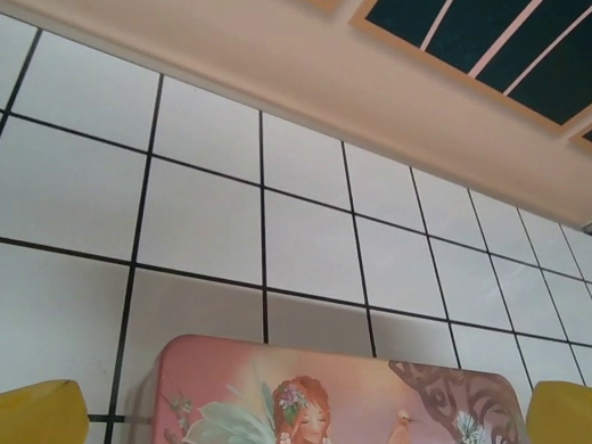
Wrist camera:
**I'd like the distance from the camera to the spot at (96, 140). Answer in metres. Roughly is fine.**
The spot at (96, 140) sits 0.35 metres from the camera.

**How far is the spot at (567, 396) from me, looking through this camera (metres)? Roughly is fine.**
Relative to the camera, the spot at (567, 396) sits at a depth of 0.08 metres.

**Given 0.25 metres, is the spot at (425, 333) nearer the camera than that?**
no

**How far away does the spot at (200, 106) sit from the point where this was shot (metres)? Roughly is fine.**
The distance from the camera to the spot at (200, 106) is 0.42 metres.

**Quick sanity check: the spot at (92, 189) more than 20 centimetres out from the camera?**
yes

